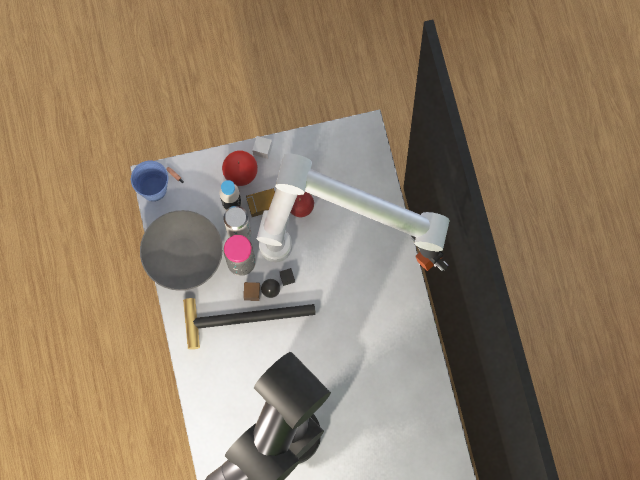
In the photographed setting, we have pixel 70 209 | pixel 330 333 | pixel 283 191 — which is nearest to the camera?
pixel 283 191

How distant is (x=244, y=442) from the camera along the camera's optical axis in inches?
115.32

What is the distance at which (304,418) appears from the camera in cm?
290.0

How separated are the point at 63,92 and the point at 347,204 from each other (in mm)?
1644

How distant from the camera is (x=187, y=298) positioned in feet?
11.251

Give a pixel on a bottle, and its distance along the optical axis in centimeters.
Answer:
(229, 195), 340.0 centimeters

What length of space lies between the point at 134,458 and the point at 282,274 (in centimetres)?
91.1

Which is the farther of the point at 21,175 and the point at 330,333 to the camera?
the point at 21,175

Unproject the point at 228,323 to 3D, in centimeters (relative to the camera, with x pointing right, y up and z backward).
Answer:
(-20.1, -18.4, -342.0)

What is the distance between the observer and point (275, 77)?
4354 mm

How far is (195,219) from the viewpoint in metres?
3.469

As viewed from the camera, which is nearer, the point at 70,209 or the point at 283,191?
the point at 283,191

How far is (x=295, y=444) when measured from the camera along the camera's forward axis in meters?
3.229

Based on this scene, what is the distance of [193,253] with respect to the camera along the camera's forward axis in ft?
11.413

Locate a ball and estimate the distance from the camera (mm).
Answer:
(270, 288), 3416 mm

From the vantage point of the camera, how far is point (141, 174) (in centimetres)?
349.0

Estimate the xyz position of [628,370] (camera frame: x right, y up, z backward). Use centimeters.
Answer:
(81.8, -34.6, -412.5)

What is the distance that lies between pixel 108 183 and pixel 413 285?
1172 millimetres

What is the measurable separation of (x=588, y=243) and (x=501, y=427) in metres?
0.979
